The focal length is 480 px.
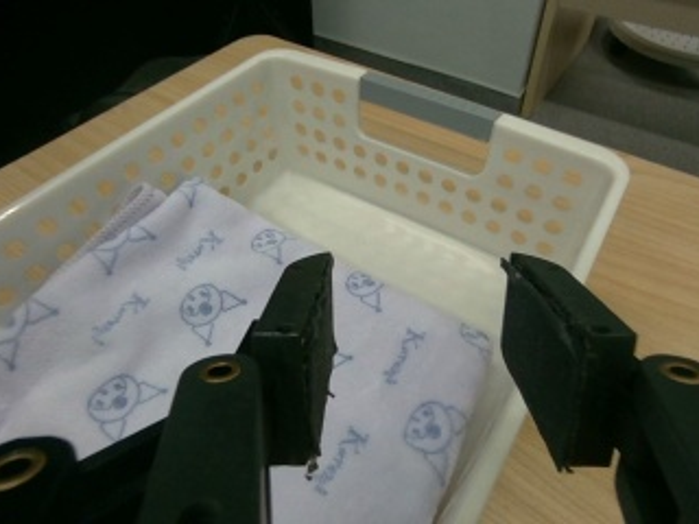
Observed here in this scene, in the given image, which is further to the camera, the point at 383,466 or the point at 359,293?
the point at 359,293

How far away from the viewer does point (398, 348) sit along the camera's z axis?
0.667 ft

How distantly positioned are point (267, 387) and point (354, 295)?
0.502 feet

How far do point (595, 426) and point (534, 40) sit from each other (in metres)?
1.337

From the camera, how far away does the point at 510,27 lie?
3.906 ft

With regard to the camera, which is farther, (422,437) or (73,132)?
(73,132)

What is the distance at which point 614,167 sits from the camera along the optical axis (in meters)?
0.197

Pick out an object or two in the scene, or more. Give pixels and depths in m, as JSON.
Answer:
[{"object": "white perforated basket", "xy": [560, 184], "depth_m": 0.218}, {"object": "folded lilac cloth", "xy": [188, 317], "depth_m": 0.220}]

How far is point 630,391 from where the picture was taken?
68mm

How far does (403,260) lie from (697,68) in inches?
63.23

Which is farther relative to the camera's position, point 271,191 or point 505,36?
point 505,36

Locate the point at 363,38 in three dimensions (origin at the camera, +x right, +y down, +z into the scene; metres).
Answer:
(0.045, -0.681, 1.439)

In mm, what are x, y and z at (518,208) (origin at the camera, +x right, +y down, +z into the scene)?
(88, -28, 240)

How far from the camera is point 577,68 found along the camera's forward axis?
1505mm

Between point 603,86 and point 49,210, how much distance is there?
5.330 feet

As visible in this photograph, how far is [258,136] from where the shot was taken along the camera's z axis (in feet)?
0.969

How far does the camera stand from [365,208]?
301 mm

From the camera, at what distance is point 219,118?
0.869 feet
